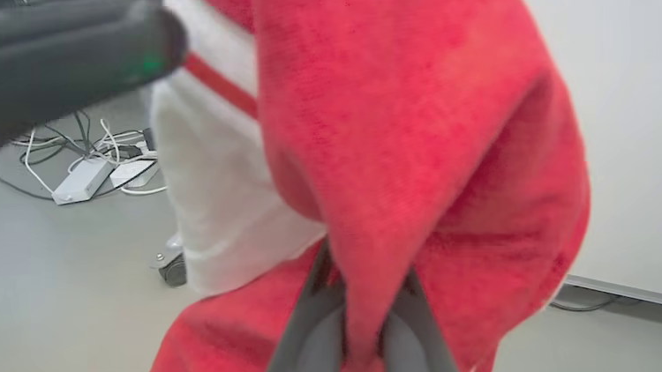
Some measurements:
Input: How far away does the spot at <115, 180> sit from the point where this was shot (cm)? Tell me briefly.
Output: It's 120.9 cm away.
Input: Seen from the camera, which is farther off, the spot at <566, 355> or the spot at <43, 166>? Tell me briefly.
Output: Probably the spot at <43, 166>.
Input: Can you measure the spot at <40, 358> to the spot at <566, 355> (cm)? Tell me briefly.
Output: About 84.9 cm, straight-line.
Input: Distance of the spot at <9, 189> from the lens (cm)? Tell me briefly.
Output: It's roughly 125.7 cm from the lens.
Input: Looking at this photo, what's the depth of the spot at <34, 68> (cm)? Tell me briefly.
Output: It's 8.5 cm away.
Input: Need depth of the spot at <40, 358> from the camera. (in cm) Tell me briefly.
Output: Looks like 72.8 cm.
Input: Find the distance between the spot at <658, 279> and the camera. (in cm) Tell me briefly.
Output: It's 57.6 cm away.
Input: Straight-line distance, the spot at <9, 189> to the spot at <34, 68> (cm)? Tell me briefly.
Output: The distance is about 144.6 cm.
